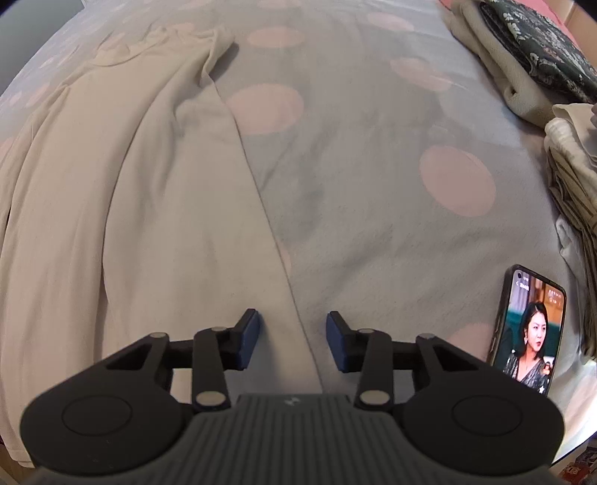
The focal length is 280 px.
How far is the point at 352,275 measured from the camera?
0.170 metres

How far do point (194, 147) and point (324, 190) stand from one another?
11.0 centimetres

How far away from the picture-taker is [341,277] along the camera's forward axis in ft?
0.557

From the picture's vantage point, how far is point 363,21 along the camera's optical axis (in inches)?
11.49

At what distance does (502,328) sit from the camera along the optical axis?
146mm

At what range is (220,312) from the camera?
6.36 inches

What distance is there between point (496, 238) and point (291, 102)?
8.01 inches

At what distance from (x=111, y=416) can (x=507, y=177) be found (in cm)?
29.4

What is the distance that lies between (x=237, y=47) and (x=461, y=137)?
26.7 cm

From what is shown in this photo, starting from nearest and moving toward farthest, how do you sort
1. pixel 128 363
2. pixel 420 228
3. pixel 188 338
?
pixel 128 363 → pixel 188 338 → pixel 420 228

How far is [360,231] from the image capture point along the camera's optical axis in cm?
17.9

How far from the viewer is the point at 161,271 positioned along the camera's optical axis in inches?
6.68

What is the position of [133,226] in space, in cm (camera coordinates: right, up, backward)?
(-11.9, 1.9, -18.2)

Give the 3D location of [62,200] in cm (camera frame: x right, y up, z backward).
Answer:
(-22.3, 4.9, -19.7)

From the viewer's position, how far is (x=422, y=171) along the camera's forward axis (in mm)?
195

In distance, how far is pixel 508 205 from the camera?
18.4 centimetres

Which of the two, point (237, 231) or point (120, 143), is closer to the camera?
point (237, 231)

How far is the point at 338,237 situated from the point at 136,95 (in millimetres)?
271

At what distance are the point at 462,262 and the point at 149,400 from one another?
7.55 inches

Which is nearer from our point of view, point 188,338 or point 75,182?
point 188,338

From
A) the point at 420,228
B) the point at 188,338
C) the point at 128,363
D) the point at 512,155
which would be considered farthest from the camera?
the point at 512,155

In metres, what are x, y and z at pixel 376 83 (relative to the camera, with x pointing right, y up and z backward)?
(0.080, 0.167, -0.233)

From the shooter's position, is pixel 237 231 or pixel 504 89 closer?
pixel 237 231
